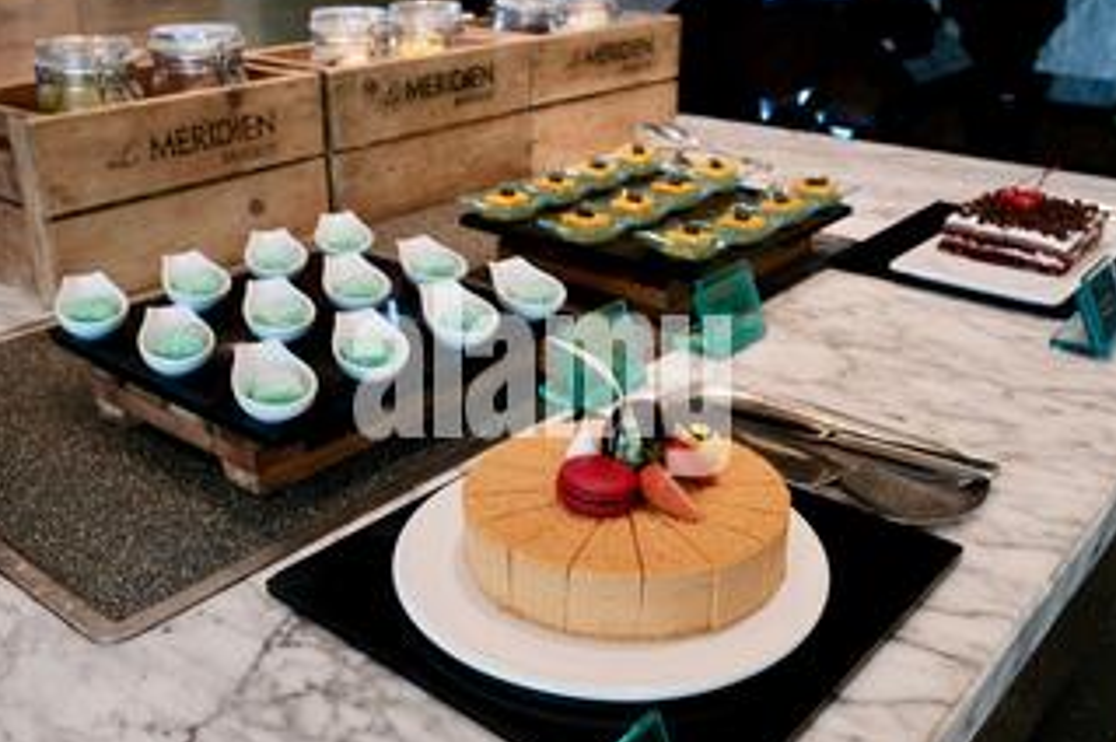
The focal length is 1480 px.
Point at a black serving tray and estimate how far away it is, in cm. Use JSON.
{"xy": [690, 722], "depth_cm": 100.8}
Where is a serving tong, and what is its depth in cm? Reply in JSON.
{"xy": [858, 460], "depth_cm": 131.8}
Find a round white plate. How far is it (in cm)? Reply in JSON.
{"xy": [589, 656], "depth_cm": 103.7}
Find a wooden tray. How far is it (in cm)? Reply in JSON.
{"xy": [225, 418], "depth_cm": 125.1}
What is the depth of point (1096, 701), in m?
1.714
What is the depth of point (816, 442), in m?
1.350
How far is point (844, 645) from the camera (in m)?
1.076
